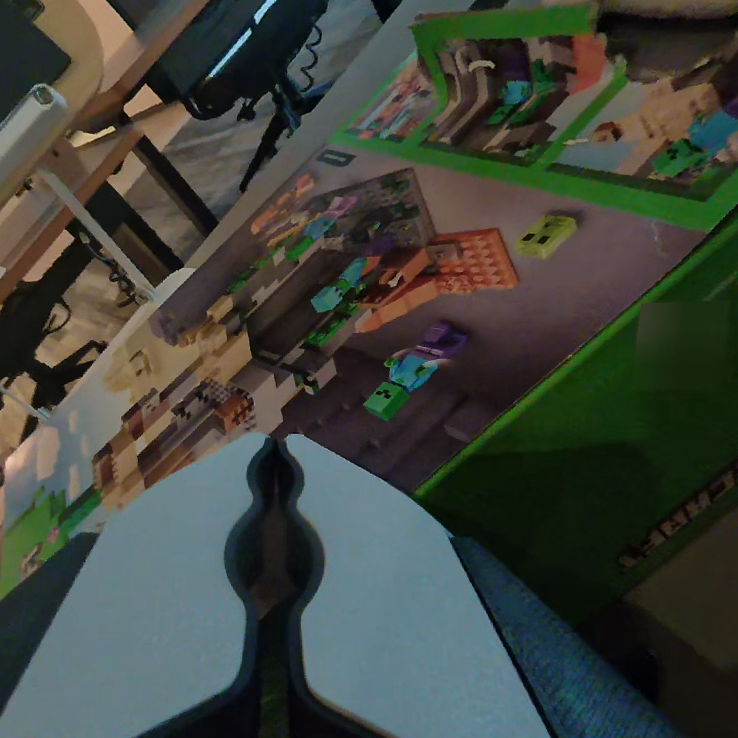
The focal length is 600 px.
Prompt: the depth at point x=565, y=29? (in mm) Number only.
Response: 188

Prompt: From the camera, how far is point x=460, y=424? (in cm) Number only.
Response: 13

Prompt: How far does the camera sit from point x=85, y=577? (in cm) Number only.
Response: 8

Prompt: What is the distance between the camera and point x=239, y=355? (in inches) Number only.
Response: 8

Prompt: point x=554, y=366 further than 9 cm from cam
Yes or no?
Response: Yes

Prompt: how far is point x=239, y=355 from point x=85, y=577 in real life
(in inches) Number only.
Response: 5

